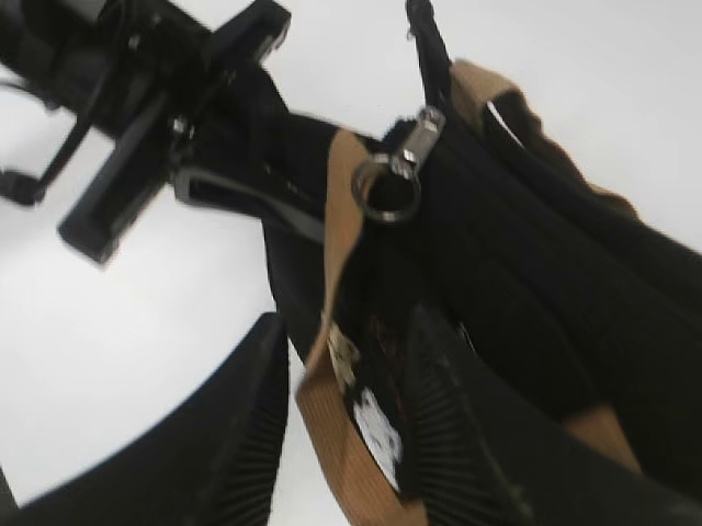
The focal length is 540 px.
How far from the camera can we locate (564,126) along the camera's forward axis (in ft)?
1.321

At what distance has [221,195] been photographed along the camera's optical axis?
0.231m

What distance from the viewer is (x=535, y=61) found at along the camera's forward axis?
1.454 ft

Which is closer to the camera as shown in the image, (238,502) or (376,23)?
(238,502)

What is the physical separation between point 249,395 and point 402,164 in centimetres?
11.0

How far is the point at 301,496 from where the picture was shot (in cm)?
29.5

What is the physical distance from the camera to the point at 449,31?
479mm

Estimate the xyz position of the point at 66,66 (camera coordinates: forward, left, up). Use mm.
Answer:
(211, 112, 69)

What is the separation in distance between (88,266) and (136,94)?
0.773ft

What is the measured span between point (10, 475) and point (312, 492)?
190mm

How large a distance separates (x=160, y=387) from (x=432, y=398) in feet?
0.952

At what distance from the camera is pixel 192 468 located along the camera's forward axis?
0.064m

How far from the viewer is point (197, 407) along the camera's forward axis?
0.080 m

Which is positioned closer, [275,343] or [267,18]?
[275,343]

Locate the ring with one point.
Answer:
(386,196)

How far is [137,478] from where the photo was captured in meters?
0.062

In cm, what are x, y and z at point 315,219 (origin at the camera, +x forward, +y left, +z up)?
(21.2, 1.5, 0.9)
